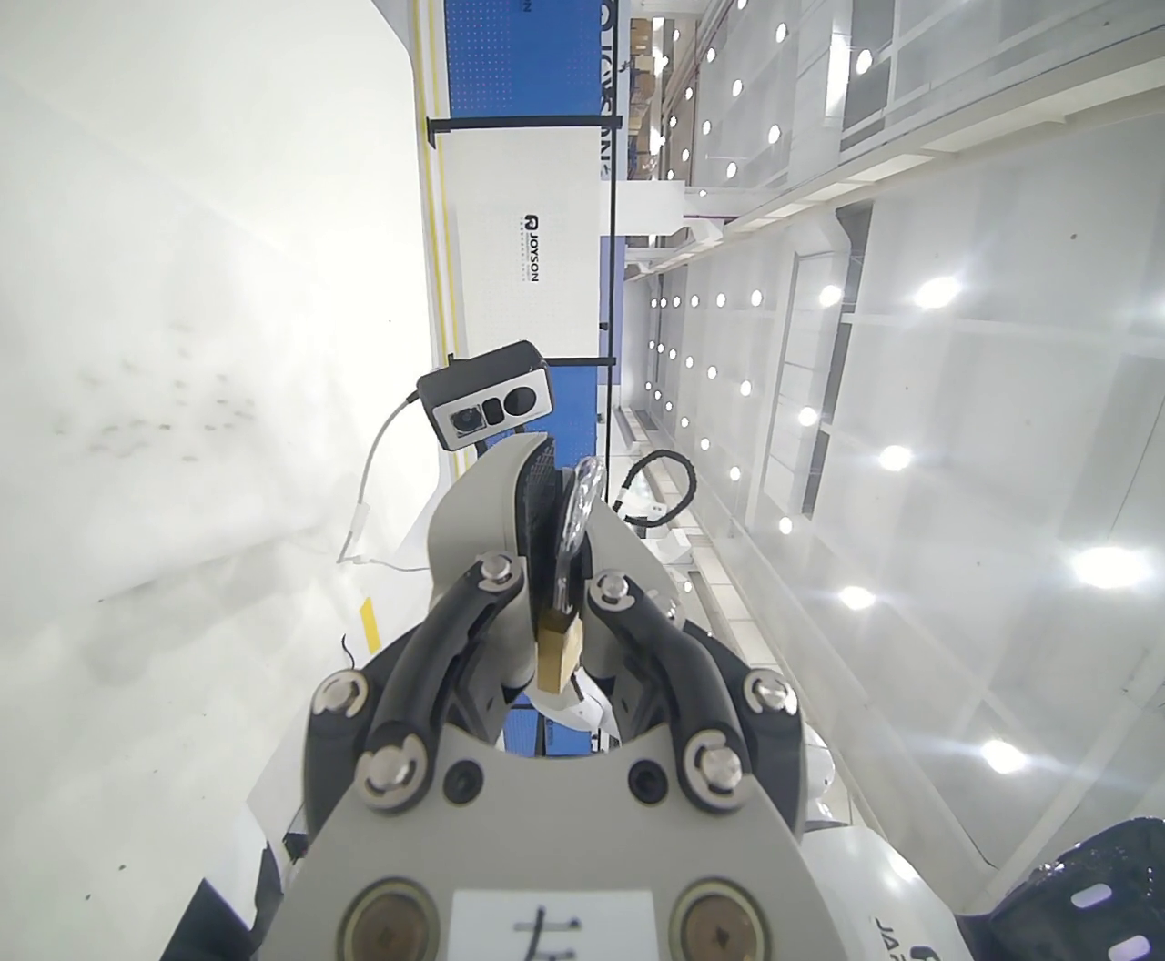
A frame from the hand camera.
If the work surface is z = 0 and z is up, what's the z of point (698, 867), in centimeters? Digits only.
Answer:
22.5
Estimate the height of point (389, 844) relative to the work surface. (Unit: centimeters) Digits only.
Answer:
17.9
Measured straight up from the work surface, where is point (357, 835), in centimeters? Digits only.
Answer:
17.4
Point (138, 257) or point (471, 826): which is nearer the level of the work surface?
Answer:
point (138, 257)
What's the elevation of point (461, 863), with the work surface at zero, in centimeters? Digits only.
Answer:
19.1
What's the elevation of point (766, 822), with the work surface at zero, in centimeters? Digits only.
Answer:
23.7
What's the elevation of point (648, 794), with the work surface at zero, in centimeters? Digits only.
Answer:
21.8
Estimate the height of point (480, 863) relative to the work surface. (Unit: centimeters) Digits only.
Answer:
19.3
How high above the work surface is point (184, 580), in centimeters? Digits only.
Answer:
0.0
